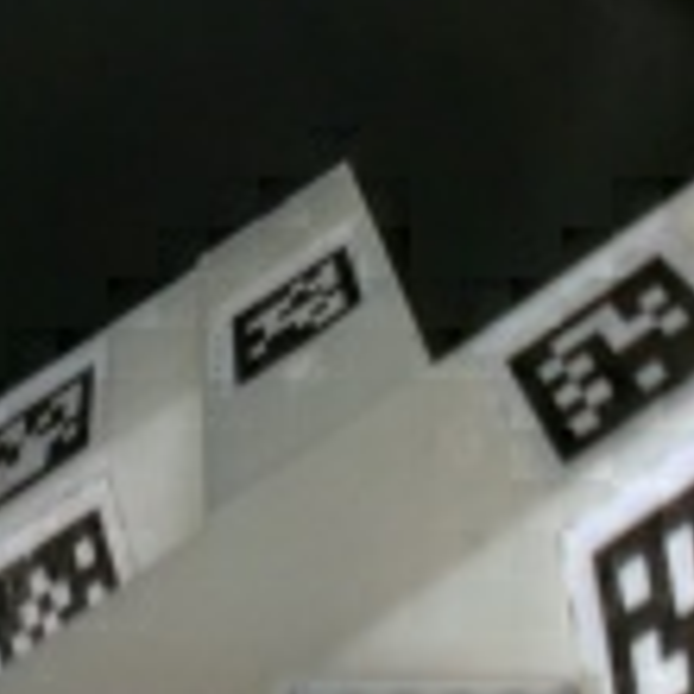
Question: Tell me how far into the scene point 690,444 sits, measured from the camera. Roughly is fine.
Answer: About 9 centimetres.

Question: Looking at this photo, what's the depth of point 634,66? Roughly is fine.
Answer: About 19 centimetres.

Question: How far is point 129,552 from me, looking through this camera? Roughly is fine.
Answer: About 16 centimetres.

Question: Depth to point 148,589, please. Roughly is fine.
Answer: About 12 centimetres.

